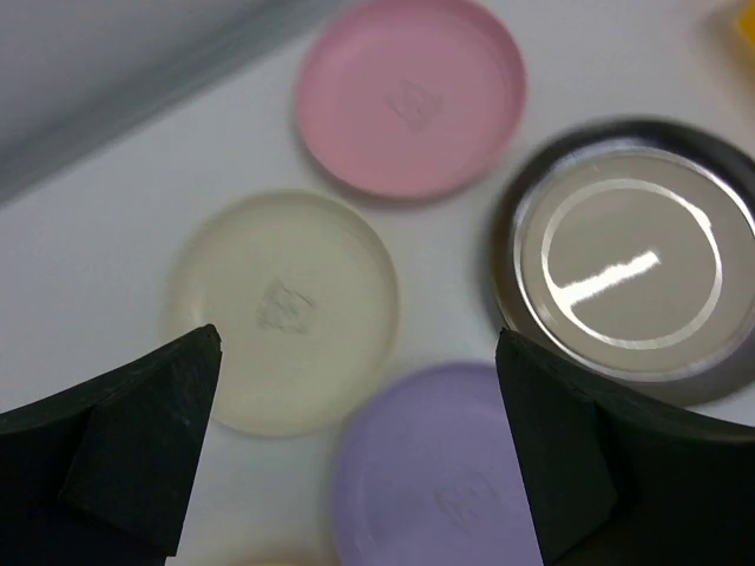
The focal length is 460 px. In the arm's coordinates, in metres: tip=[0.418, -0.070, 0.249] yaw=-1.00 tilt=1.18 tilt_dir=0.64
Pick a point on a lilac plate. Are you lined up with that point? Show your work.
Lilac plate: pixel (428, 492)
Where the gripper would land if lowered straight down: (418, 390)
Offset right in the picture ≈ 0.005 m
Offset up in the picture ≈ -0.073 m
Picture right, in the arm's axes = (cos(yaw), sin(yaw)) = (cos(-1.00), sin(-1.00)) = (0.540, -0.841)
Picture up, in the arm's axes = (-sin(yaw), cos(yaw)) = (0.841, 0.540)
Move = offset right * picture right + offset up * picture up = 0.005 * (0.540, -0.841) + (-0.073) * (0.841, 0.540) = (-0.059, -0.044) m
Target = tip + move = (0.418, -0.070) + (-0.059, -0.044) = (0.359, -0.114) m
Length of the move = sqrt((-0.059)^2 + (-0.044)^2) = 0.074 m
Lined up (within 0.02 m)? 0.074 >= 0.02, so no
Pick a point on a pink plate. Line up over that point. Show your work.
Pink plate: pixel (413, 91)
Where the gripper would land if lowered straight down: (418, 390)
Offset right in the picture ≈ 0.007 m
Offset up in the picture ≈ 0.263 m
Picture right, in the arm's axes = (cos(yaw), sin(yaw)) = (cos(-1.00), sin(-1.00)) = (0.540, -0.841)
Picture up, in the arm's axes = (-sin(yaw), cos(yaw)) = (0.841, 0.540)
Move = offset right * picture right + offset up * picture up = 0.007 * (0.540, -0.841) + 0.263 * (0.841, 0.540) = (0.225, 0.136) m
Target = tip + move = (0.418, -0.070) + (0.225, 0.136) = (0.643, 0.066) m
Length of the move = sqrt(0.225^2 + 0.136^2) = 0.263 m
Already lined up (within 0.02 m)? 0.263 >= 0.02, so no
